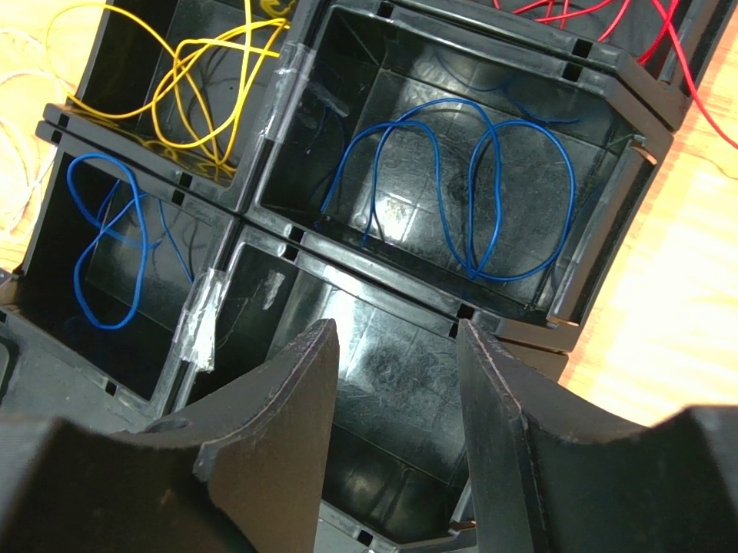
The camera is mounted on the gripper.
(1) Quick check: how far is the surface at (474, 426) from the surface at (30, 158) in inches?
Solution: 16.6 inches
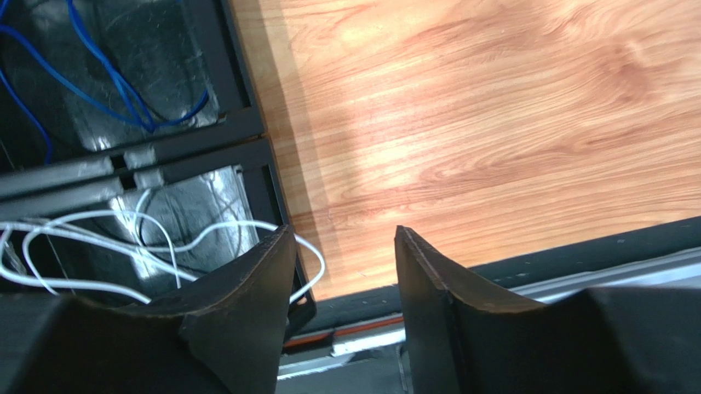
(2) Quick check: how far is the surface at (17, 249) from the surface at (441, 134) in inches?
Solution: 10.8 inches
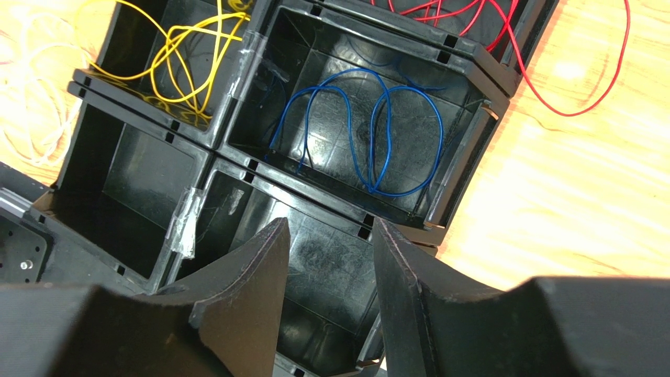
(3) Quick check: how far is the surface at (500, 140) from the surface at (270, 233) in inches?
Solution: 9.0 inches
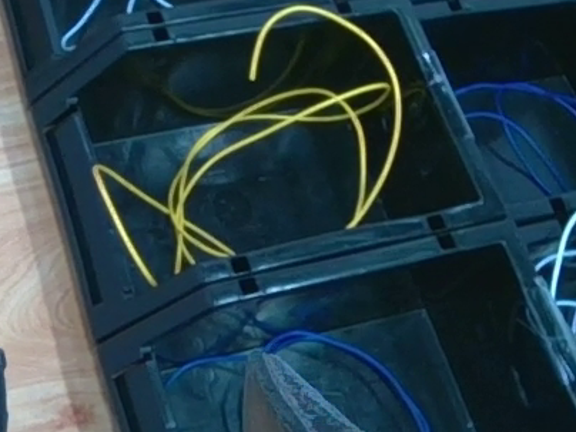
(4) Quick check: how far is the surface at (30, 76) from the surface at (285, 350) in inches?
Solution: 6.9 inches
